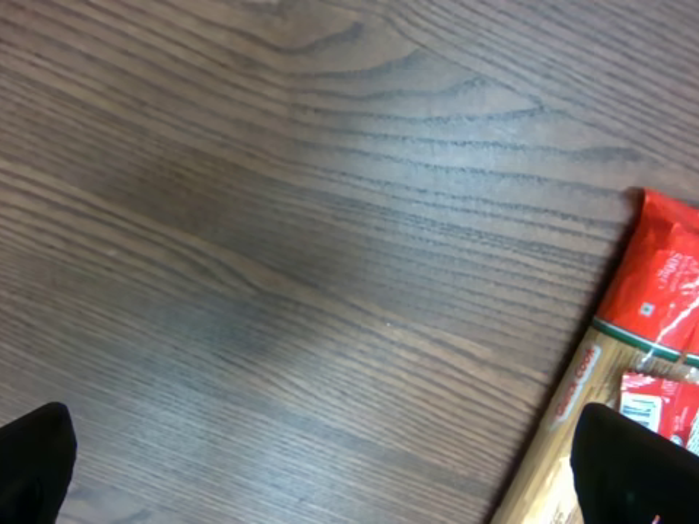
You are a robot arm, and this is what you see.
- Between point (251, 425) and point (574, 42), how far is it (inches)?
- Somewhere around 9.8 in.
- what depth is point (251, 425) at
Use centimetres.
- About 25.6 cm from the camera.
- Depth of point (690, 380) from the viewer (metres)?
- Somewhere near 0.224 m.
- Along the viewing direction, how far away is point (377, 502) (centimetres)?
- About 27.1 cm from the camera.
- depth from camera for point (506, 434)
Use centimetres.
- That's 26.6 cm.
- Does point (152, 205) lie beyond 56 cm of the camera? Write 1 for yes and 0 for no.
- 0
